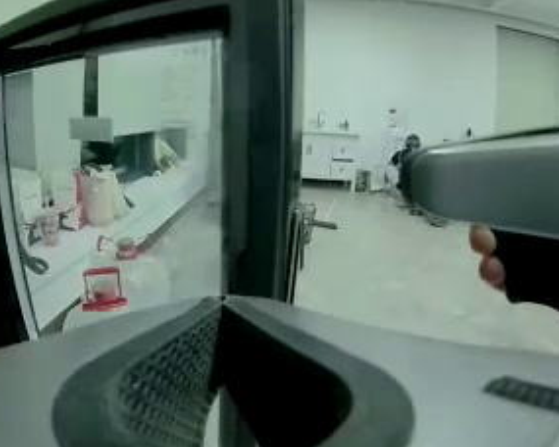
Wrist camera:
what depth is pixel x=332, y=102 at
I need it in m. 4.01 metres
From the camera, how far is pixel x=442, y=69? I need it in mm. 3796 millimetres
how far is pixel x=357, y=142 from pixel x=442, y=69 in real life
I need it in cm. 169 centimetres
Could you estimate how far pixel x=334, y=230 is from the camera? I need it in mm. 2926 millimetres
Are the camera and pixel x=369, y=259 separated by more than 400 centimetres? no
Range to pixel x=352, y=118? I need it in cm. 407 centimetres
